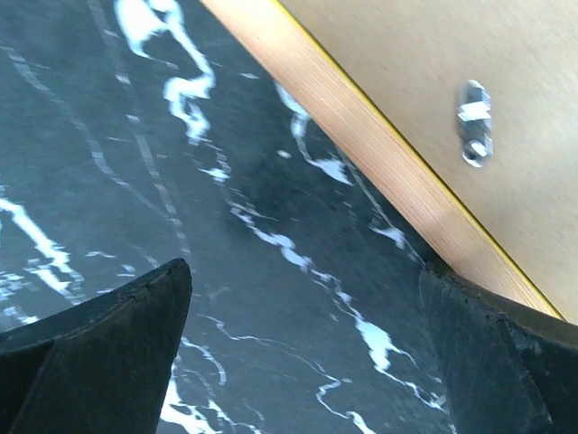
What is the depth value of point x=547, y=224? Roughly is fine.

About 12 centimetres.

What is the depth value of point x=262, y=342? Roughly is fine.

About 18 centimetres.

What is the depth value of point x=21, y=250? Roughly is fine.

About 20 centimetres.

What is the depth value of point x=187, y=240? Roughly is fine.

About 17 centimetres.

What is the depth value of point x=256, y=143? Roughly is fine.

About 15 centimetres.

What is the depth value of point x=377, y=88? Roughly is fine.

About 12 centimetres.

